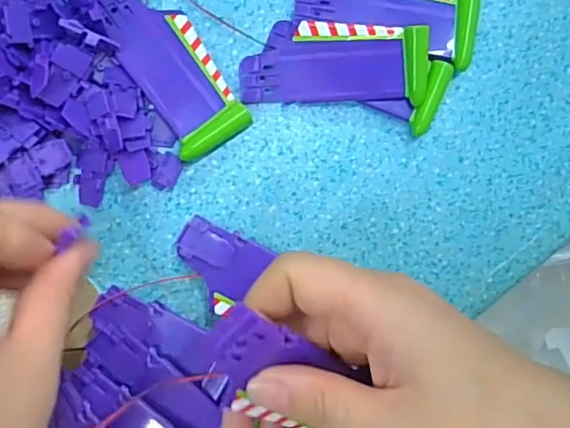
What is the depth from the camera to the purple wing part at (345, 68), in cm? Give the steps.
Opposite edges: (241, 61), (429, 64)
Real size across the line of sight ≈ 9.0 cm
Apparent size = √((429 - 241)² + (64 - 61)²) = 188 px
Focal length ≈ 580 px
Depth = focal length × real size / apparent size = 580 × 9.0 / 188 = 27.8 cm
